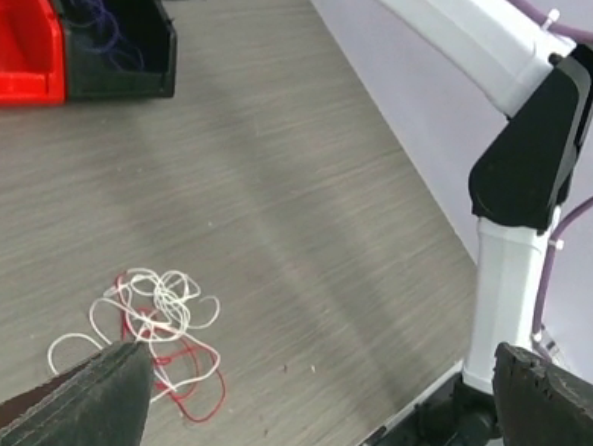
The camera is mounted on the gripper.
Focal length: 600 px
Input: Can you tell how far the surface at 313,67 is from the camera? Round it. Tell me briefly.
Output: Measured from the camera, the surface at 313,67 is 89 cm away.
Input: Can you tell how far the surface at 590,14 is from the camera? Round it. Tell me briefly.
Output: Measured from the camera, the surface at 590,14 is 72 cm away.
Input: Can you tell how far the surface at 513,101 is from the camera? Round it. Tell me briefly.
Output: Measured from the camera, the surface at 513,101 is 43 cm away.
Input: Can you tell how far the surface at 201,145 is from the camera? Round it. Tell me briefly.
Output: Measured from the camera, the surface at 201,145 is 71 cm away.
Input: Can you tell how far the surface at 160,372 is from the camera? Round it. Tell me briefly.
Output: Measured from the camera, the surface at 160,372 is 55 cm away.
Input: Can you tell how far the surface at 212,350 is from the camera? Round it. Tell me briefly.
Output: Measured from the camera, the surface at 212,350 is 59 cm away.
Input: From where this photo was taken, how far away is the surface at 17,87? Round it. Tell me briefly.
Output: Measured from the camera, the surface at 17,87 is 58 cm away.
